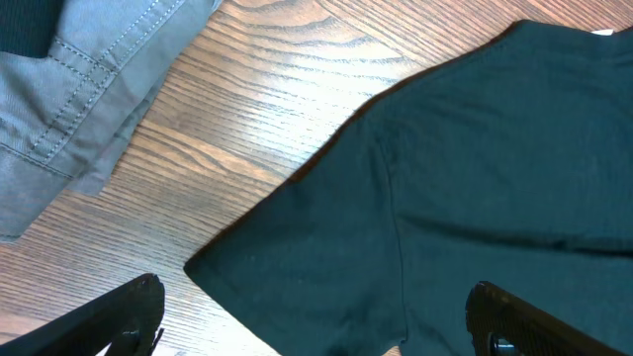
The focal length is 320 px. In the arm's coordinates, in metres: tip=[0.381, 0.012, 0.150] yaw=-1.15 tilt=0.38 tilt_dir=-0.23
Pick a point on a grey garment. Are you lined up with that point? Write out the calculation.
Grey garment: at (77, 94)
Where the gripper would land: (268, 191)
Error right in the image ≈ -0.099 m
Error up in the image ≈ 0.064 m
Image right, in the arm's axes = (cos(yaw), sin(yaw)) = (cos(-1.15), sin(-1.15)) = (0.408, -0.913)
Image up, in the arm's axes = (-sin(yaw), cos(yaw)) = (0.913, 0.408)
Move = error right · image right + error up · image up = -0.099 · (0.408, -0.913) + 0.064 · (0.913, 0.408) = (0.018, 0.116) m
Target = tip + move = (0.381, 0.012) + (0.018, 0.116) = (0.399, 0.128) m
Length of the move = √(0.018² + 0.116²) = 0.117 m
Lined up (within 0.02 m)? 0.117 ≥ 0.02, so no
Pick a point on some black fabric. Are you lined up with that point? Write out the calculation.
Black fabric: at (465, 191)
Where the gripper would land: (268, 191)
Error right in the image ≈ 0.175 m
Error up in the image ≈ -0.006 m
Image right, in the arm's axes = (cos(yaw), sin(yaw)) = (cos(-1.15), sin(-1.15)) = (0.408, -0.913)
Image up, in the arm's axes = (-sin(yaw), cos(yaw)) = (0.913, 0.408)
Move = error right · image right + error up · image up = 0.175 · (0.408, -0.913) + (-0.006) · (0.913, 0.408) = (0.066, -0.162) m
Target = tip + move = (0.381, 0.012) + (0.066, -0.162) = (0.447, -0.150) m
Length of the move = √(0.066² + (-0.162)²) = 0.175 m
Lined up (within 0.02 m)? 0.175 ≥ 0.02, so no
